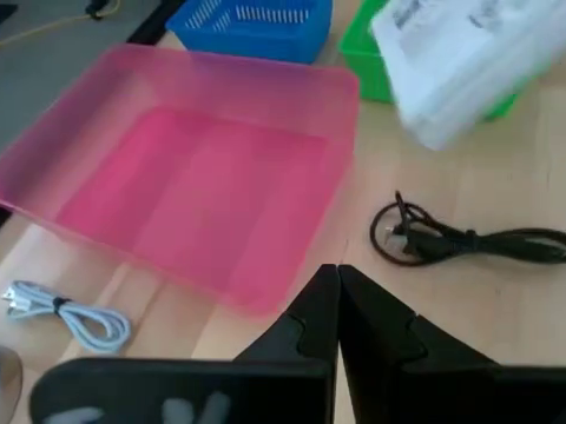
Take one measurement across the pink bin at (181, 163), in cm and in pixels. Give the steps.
Real size ≈ 19.4 cm
Edges: (128, 257), (213, 54)
Size in the image = √((213 − 128)² + (257 − 54)²) = 220 px
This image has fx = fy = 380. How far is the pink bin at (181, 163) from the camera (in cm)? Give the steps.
Distance from the camera = focal length × real size ÷ size in the image = 380 × 19.4 ÷ 220 = 33.5 cm
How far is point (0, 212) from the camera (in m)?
0.35
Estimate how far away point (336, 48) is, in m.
0.41
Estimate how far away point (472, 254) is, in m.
0.26
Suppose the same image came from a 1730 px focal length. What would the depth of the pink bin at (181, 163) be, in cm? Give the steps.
Distance from the camera = focal length × real size ÷ size in the image = 1730 × 19.4 ÷ 220 = 152.6 cm
